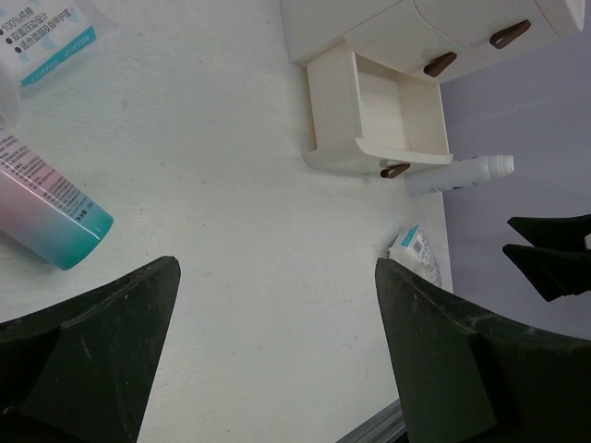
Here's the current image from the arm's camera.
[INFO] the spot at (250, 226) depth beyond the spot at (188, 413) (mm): 67
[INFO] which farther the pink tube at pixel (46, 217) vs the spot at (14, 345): pink tube at pixel (46, 217)
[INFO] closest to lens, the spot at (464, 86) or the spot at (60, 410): spot at (60, 410)
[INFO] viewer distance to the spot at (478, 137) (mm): 726
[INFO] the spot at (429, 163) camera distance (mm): 500
